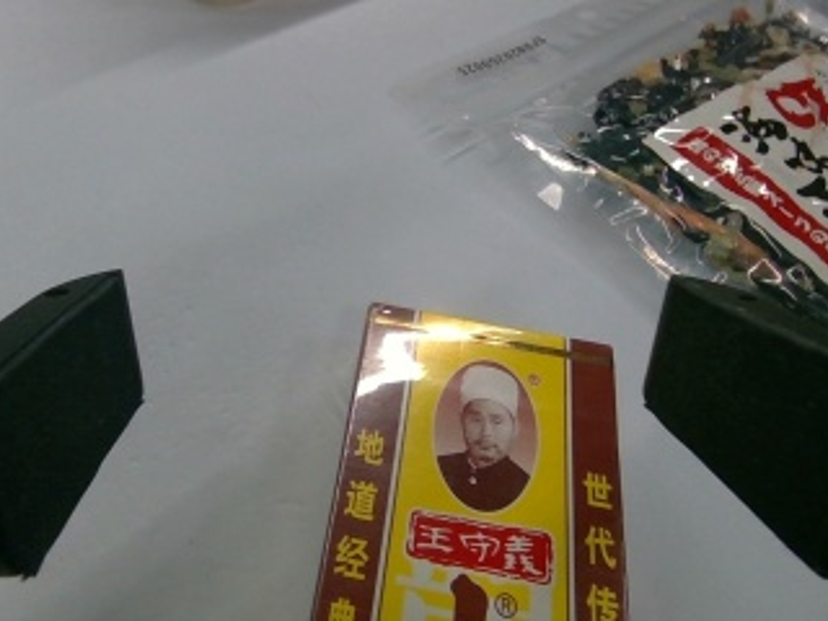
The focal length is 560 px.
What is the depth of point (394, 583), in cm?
10.3
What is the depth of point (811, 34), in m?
0.223
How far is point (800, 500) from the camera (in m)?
0.067
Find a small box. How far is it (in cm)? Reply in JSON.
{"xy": [477, 531], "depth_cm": 10.9}
